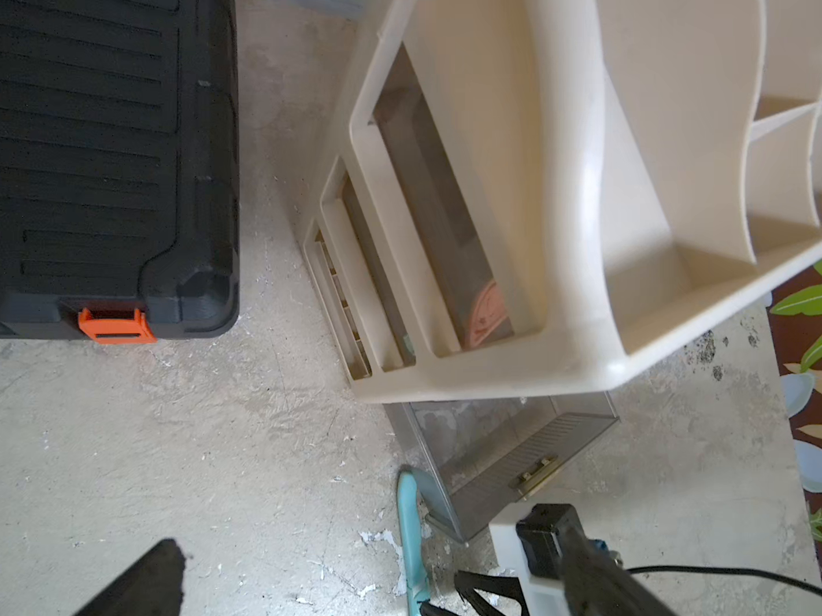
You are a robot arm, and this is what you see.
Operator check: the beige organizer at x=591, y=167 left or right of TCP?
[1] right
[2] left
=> 1
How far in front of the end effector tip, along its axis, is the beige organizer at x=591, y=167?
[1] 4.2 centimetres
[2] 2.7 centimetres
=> 1
